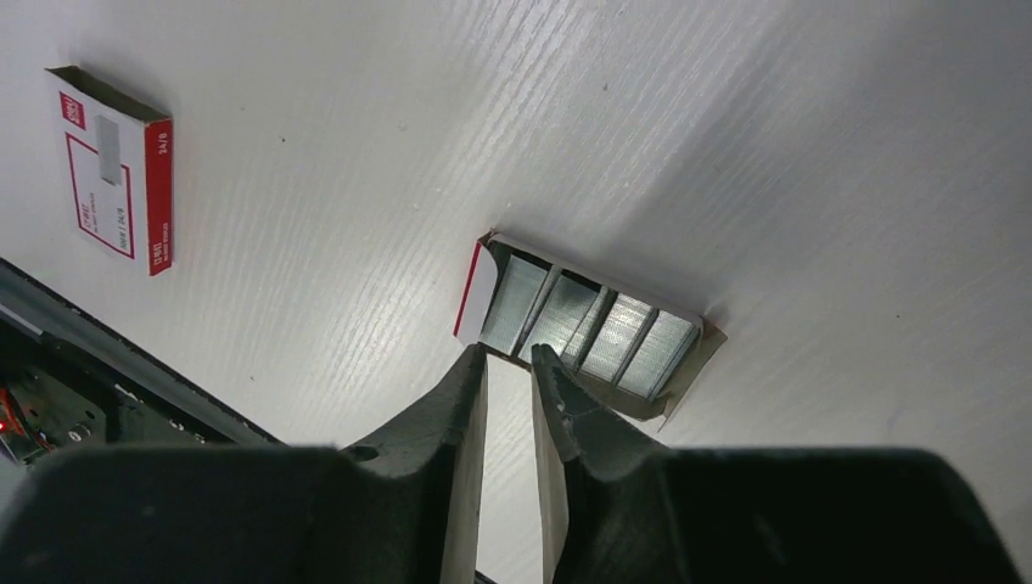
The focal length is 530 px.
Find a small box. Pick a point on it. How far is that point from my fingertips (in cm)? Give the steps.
Where the fingertips would meet: at (507, 353), depth ≈ 15.0 cm
Small box: at (112, 130), depth ≈ 17.5 cm
Ahead = object depth − fingertip depth = 17.5 − 15.0 = 2.5 cm
Right of the fingertips ≈ -13.3 cm
Down from the fingertips ≈ -7.1 cm
Straight-line distance = √(ahead² + right² + down²) = √(2.5² + (-13.3)² + (-7.1)²) = 15.3 cm
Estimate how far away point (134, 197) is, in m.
0.19
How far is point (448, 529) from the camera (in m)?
0.07
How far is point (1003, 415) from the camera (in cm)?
14.0
